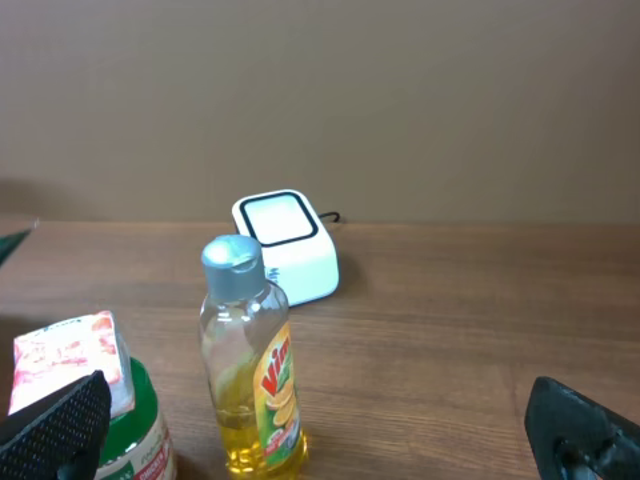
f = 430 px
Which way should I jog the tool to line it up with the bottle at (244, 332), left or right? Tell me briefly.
My answer: left.
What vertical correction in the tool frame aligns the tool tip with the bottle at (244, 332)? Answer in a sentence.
Move 2.7 inches down.
